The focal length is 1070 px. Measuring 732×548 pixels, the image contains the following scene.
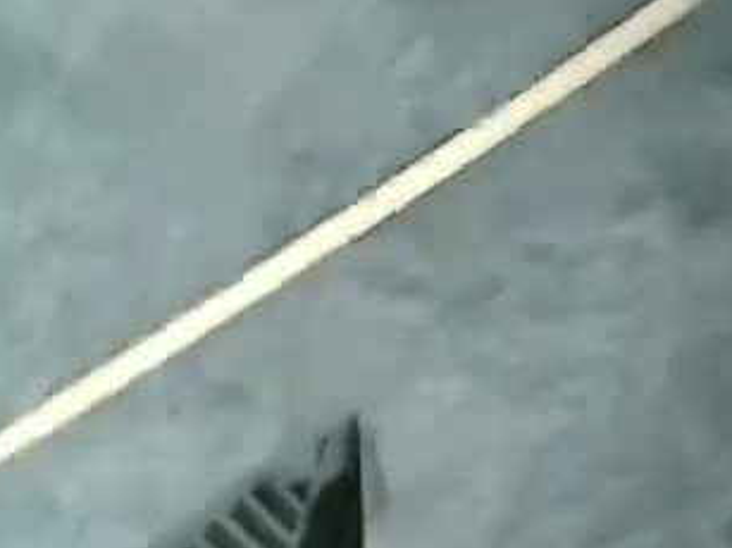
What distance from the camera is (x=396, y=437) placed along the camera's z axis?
24.3 centimetres

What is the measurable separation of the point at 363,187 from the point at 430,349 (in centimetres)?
3.9

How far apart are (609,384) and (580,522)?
0.112 ft

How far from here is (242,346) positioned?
240 millimetres

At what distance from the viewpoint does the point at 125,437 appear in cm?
24.6

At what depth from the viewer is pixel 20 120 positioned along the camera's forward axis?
231 millimetres

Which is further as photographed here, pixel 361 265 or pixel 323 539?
pixel 361 265

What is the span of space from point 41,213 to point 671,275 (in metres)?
0.136

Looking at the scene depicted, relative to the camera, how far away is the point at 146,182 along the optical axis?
233mm

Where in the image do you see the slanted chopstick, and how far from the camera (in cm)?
[327,237], 23.3 cm

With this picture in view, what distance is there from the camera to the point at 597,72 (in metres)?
0.222

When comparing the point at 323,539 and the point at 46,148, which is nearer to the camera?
the point at 323,539

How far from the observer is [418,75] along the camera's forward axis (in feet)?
0.736

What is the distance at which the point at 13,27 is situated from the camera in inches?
8.93

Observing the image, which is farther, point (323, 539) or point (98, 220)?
point (98, 220)

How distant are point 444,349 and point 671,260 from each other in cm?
5.3

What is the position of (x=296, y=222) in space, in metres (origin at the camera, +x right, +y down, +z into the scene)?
(-0.015, -0.011, 0.233)

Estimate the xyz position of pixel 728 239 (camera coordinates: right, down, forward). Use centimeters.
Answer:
(7.8, -0.7, 22.9)
